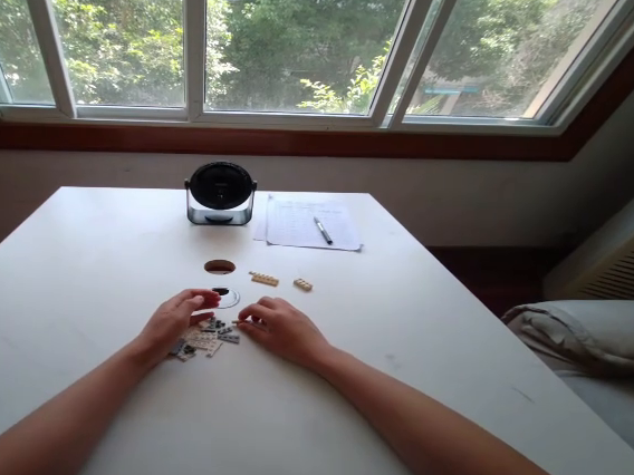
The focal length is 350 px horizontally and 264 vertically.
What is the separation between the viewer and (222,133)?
1.328 metres

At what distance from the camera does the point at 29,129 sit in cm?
112.7

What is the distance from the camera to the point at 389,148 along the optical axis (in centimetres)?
156.0

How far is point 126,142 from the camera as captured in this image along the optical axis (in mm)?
1281

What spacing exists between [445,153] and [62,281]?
5.387 ft

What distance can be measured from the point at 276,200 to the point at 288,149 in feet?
1.980

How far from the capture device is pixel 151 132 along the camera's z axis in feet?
4.040

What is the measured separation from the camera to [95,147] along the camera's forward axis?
130.0 centimetres

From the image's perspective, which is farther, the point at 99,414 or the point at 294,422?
the point at 294,422

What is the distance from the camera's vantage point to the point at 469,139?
1.685m

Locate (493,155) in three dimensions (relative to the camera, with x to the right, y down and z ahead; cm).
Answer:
(73.9, -48.2, 186.7)

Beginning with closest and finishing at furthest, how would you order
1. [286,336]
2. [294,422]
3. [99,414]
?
[99,414] < [294,422] < [286,336]

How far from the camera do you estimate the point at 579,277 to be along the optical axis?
2.153 m

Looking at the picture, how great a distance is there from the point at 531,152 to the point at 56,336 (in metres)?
2.098

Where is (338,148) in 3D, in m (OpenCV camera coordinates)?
(0.062, -0.471, 1.495)

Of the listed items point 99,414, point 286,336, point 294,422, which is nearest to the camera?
point 99,414

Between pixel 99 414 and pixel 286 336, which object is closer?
pixel 99 414

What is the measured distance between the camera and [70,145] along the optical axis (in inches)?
49.27

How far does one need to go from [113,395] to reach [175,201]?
0.695 metres

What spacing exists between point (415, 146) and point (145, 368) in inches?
60.11

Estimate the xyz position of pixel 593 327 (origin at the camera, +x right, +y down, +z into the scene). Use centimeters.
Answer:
(71.6, 33.3, 118.1)

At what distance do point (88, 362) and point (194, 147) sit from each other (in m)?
1.205
